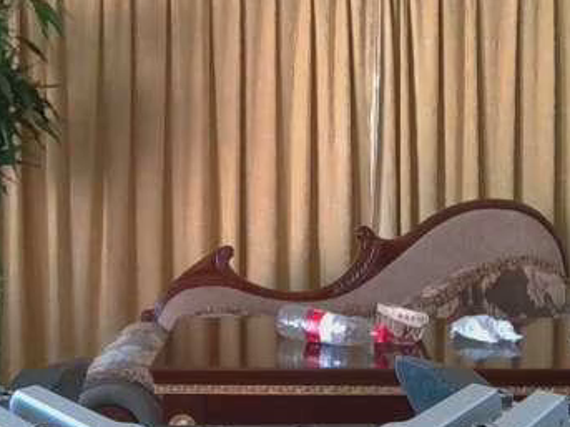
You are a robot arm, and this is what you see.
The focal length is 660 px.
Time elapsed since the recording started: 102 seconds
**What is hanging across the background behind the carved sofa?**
It is a long, pleated golden-tan curtain.

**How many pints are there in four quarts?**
There are eight pints in four quarts.

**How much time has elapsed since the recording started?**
102 seconds have elapsed since the recording started.

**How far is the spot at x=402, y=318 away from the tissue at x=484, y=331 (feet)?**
about 0.5 feet

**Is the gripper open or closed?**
The gripper is open.

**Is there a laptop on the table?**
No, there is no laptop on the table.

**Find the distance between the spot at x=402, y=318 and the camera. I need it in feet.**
about 4.0 feet

